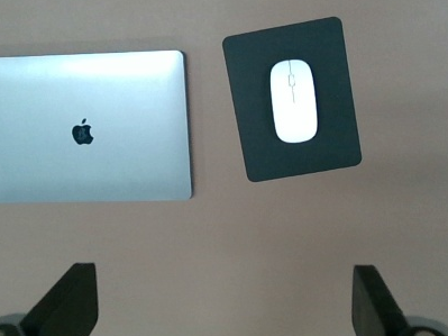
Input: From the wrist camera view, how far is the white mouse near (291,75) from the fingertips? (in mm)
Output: The gap is 435mm.
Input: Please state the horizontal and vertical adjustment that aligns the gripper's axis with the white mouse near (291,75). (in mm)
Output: It's 62mm to the right and 88mm up.
